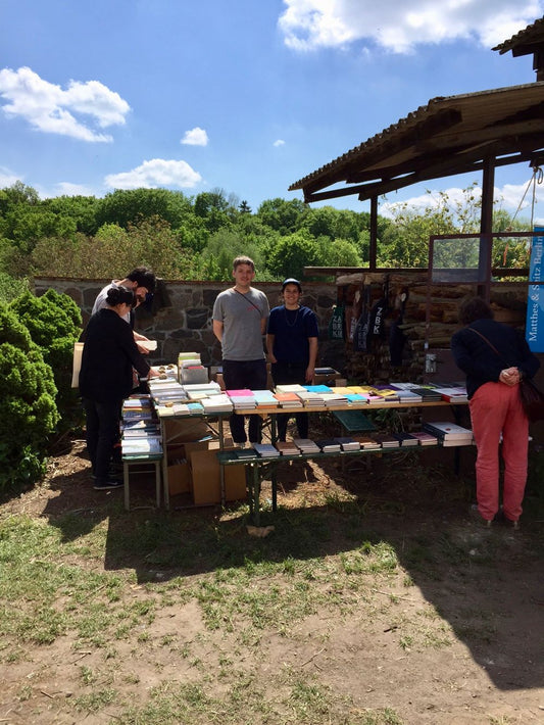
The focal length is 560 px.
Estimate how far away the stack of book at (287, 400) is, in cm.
442.2
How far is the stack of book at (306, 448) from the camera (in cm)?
441.0
